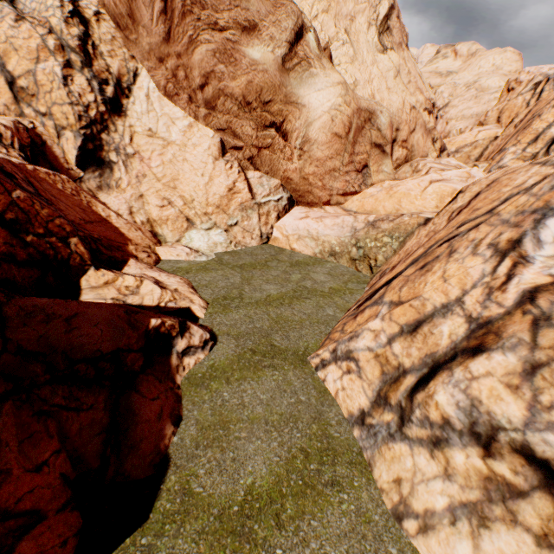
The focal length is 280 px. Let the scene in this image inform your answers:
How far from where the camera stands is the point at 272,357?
796 cm

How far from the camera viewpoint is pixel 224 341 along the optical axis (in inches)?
324

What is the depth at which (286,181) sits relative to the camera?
17422mm

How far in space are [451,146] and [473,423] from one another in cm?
4583

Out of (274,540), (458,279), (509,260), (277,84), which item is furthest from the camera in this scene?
(277,84)

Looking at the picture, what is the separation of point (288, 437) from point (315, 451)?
606 mm

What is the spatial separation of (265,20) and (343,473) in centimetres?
1970

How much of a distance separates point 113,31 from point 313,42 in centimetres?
1056

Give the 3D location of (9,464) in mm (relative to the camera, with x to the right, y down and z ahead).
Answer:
(-3920, 2751, 4066)

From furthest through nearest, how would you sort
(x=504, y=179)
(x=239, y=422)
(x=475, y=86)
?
(x=475, y=86), (x=504, y=179), (x=239, y=422)

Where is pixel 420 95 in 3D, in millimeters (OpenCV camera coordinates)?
(11419, -14454, 22078)

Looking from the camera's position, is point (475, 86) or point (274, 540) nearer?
point (274, 540)

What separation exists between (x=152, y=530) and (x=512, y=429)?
18.0ft

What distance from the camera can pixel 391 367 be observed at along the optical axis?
20.0 feet

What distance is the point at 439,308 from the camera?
575 cm

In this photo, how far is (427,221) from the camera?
11.6 meters

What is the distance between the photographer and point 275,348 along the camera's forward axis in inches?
330

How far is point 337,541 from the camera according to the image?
4.51 metres

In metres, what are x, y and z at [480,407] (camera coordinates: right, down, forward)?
(3.02, 1.93, 4.11)

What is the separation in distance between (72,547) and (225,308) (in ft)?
21.6

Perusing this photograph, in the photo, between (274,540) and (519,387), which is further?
(274,540)

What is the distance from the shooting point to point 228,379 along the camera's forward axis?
7016 mm
